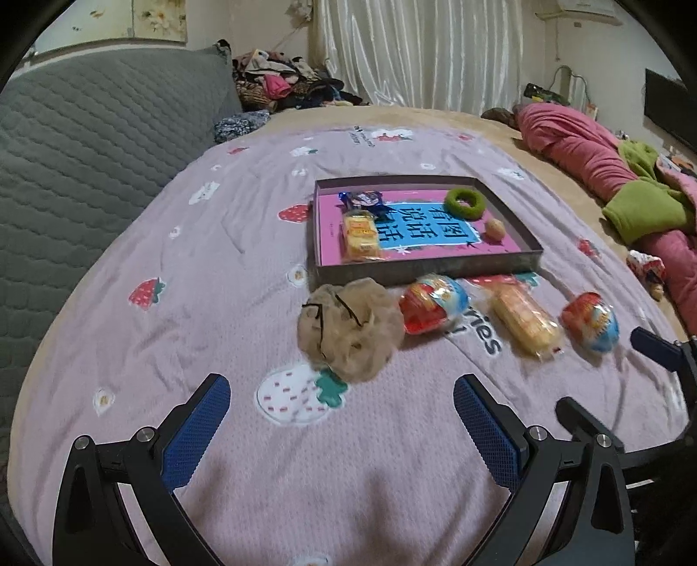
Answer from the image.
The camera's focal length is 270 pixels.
Is the bed located at (131, 244) or the surface at (280, 413) the nearer one? -> the surface at (280, 413)
What's the depth of the surface at (168, 116) in this frame? -> roughly 626 mm
Is there a beige scrunchie in view? -> yes
